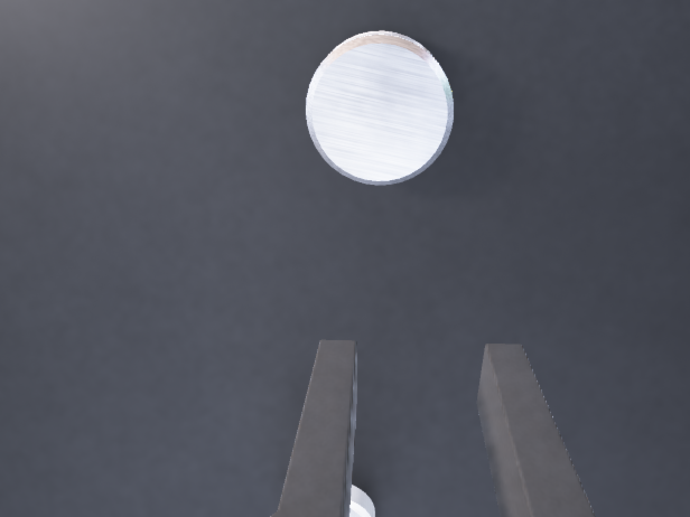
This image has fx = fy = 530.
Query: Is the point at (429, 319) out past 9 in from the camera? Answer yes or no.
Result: Yes.
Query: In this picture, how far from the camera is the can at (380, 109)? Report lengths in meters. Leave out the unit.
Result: 0.297
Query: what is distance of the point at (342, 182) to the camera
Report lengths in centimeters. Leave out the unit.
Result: 35.6
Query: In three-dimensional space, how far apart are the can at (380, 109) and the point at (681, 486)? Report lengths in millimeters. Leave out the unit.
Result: 444
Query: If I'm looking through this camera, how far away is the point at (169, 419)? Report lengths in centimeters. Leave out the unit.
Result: 46.6
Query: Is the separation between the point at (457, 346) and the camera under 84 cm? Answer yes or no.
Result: Yes.
